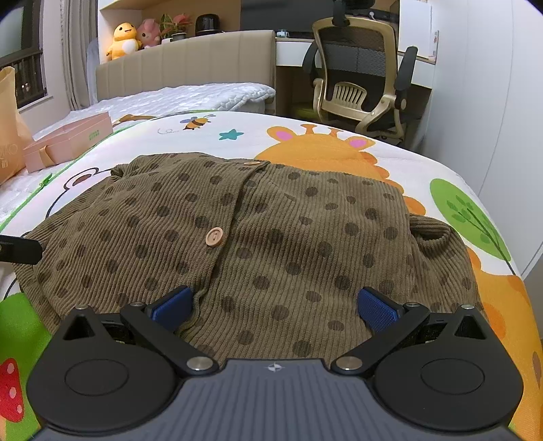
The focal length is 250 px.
Order the pink box @ (71, 139) and the cartoon-print bed mat @ (447, 195) by distance to the camera: which is closest?
The cartoon-print bed mat.
Order the surface at (214, 292) and the surface at (93, 109) by distance to the camera: which is closest?
The surface at (214, 292).
Order the surface at (310, 193) and the surface at (382, 315) by distance to the camera: which is closest?
The surface at (382, 315).
Order the surface at (253, 403) and the surface at (203, 311) by distance to the camera: which is closest?
The surface at (253, 403).
how far between the pink box @ (71, 139) and the cartoon-print bed mat @ (447, 195)
69.8 cm.
Depth to the surface at (345, 48), please.
102.3 cm.
